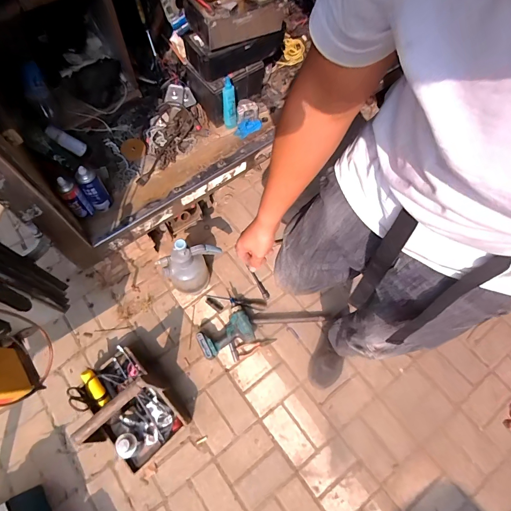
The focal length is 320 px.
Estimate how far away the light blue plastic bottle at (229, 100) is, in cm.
113.2
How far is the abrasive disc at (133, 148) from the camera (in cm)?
114.8
